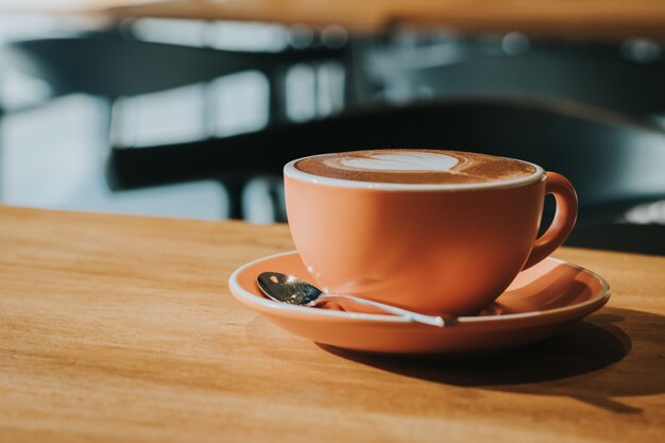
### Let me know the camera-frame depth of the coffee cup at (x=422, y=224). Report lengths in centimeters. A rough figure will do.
Close to 52 cm.

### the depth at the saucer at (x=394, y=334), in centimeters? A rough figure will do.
It's about 51 cm away.

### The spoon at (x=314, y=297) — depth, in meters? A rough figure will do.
Somewhere near 0.56 m.

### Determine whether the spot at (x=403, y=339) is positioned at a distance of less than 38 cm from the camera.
No.

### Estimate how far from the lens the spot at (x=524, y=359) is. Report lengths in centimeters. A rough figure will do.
Close to 53 cm.

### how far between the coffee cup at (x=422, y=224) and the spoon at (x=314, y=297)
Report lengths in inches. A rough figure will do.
Somewhere around 3 in.

